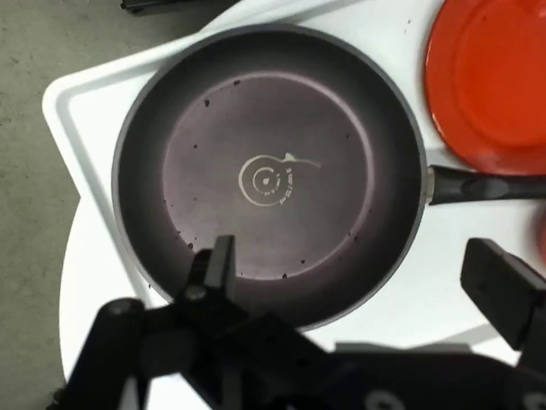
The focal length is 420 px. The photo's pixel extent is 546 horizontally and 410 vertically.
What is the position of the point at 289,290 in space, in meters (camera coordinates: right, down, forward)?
(0.019, 0.099, 0.486)

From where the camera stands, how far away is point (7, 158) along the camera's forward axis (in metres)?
1.157

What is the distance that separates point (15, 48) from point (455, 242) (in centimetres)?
118.4

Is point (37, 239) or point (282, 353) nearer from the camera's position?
point (282, 353)

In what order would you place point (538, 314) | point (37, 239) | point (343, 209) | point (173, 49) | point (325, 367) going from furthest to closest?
point (37, 239)
point (343, 209)
point (173, 49)
point (538, 314)
point (325, 367)

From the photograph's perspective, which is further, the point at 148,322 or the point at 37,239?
the point at 37,239

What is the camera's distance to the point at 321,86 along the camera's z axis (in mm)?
446

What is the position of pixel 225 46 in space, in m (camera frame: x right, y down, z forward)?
(-0.044, -0.148, 0.390)

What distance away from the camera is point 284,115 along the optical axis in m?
0.452

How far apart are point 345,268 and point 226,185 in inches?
6.60

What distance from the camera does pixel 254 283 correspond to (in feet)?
1.583

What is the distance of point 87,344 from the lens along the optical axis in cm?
9.3

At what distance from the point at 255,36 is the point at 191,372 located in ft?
1.113

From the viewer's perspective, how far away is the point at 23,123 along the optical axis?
3.759ft

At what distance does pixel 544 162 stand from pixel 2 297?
1.378 m

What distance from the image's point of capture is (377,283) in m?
0.451

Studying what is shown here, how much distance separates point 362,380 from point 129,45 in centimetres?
122.6

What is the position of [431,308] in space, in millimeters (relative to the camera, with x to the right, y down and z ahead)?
(195, 128, 515)

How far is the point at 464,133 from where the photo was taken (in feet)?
1.542

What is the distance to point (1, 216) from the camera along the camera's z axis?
3.887ft

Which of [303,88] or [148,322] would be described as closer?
[148,322]

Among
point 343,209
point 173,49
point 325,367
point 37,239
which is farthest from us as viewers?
point 37,239

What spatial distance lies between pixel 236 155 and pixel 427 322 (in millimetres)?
311
